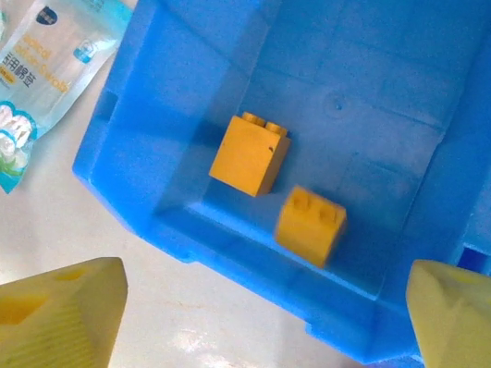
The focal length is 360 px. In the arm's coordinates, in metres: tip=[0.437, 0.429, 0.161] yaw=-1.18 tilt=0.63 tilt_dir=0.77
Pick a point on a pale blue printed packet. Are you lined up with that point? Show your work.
Pale blue printed packet: at (47, 63)
Where the gripper would land if lowered straight down: (316, 231)
Error right in the image ≈ -0.213 m
Error up in the image ≈ 0.119 m
Image right, in the arm's axes = (cos(yaw), sin(yaw)) = (cos(-1.18), sin(-1.18)) = (0.381, -0.925)
Image up, in the arm's axes = (-sin(yaw), cos(yaw)) = (0.925, 0.381)
Move = error right · image right + error up · image up = -0.213 · (0.381, -0.925) + 0.119 · (0.925, 0.381) = (0.029, 0.242) m
Target = tip + move = (0.437, 0.429) + (0.029, 0.242) = (0.466, 0.671) m
Distance to move = √(0.029² + 0.242²) = 0.244 m
Lined up (within 0.02 m)? 0.244 ≥ 0.02, so no
